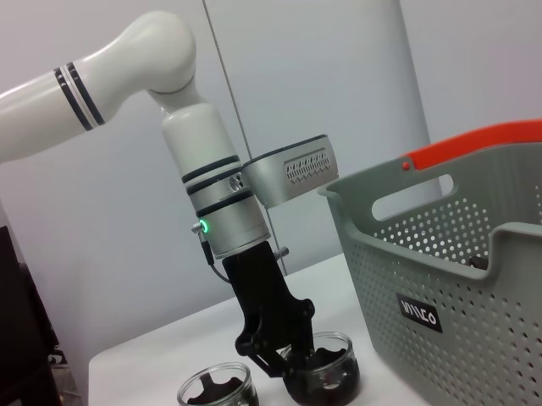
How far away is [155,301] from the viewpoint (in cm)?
89.5

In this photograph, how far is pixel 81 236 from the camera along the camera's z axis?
2.774ft

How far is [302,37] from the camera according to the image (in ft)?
2.942

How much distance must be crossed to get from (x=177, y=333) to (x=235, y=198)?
391 mm

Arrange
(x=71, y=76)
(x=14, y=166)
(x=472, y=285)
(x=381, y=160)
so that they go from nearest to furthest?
(x=472, y=285) → (x=71, y=76) → (x=14, y=166) → (x=381, y=160)

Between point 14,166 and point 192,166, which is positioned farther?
point 14,166

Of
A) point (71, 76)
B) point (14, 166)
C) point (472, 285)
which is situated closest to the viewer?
point (472, 285)

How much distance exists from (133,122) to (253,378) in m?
0.464

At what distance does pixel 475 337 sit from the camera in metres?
0.356

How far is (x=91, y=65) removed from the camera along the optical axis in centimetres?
47.7

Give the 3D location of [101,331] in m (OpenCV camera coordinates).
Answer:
(-0.296, 0.214, 0.876)

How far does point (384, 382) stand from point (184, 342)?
349 mm

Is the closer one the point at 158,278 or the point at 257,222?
the point at 257,222

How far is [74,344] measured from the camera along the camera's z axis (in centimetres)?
86.7

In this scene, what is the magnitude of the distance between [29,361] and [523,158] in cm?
72.0

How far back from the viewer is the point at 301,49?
0.899 meters

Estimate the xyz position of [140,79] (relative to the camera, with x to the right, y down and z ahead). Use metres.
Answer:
(-0.128, -0.119, 0.485)

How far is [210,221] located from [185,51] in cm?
16.3

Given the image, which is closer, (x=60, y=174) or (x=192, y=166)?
(x=192, y=166)

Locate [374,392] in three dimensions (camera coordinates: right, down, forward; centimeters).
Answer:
(9.7, 18.4, 50.7)

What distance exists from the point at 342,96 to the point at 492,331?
2.161ft

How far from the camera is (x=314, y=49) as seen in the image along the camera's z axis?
0.905 m

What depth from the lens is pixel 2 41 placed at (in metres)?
0.776
